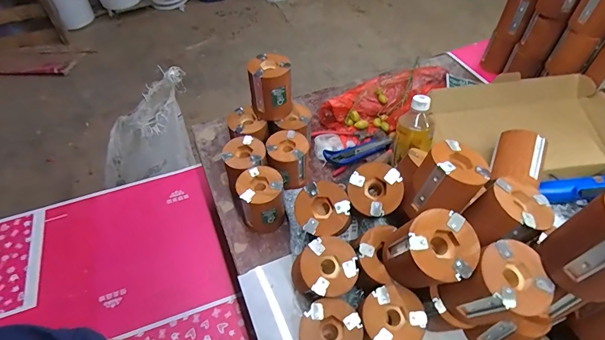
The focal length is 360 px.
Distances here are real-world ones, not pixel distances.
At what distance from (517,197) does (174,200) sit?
83.0cm

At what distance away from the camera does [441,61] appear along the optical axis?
100.7 centimetres

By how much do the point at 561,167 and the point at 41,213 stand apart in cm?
122.9

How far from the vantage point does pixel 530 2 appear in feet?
2.644

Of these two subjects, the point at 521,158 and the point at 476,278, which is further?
the point at 521,158

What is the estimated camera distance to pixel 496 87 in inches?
28.72

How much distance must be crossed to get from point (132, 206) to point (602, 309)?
1.003 meters

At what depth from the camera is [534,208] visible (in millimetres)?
447

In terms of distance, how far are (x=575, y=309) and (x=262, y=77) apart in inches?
22.10

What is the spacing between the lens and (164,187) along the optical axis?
1019mm

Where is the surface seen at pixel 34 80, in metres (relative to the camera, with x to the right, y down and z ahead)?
(-1.644, -0.547, 2.187)

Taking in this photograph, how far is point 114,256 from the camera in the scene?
0.933 m

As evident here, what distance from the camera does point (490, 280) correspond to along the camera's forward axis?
37.5cm

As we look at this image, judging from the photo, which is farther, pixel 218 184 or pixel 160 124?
pixel 160 124

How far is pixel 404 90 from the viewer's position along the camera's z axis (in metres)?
0.806

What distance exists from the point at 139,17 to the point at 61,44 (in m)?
0.537

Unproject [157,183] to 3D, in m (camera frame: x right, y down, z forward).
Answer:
(-0.416, 0.040, 1.025)

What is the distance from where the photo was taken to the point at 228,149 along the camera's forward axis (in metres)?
0.664

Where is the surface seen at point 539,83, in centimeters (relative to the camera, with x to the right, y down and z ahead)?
(48.3, -17.6, 72.9)

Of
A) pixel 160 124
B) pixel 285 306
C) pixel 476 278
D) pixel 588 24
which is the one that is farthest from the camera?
pixel 160 124

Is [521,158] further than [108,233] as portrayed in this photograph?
No

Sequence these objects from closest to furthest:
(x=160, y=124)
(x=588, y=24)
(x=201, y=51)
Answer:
(x=588, y=24)
(x=160, y=124)
(x=201, y=51)

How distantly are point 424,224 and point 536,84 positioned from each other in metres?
0.530
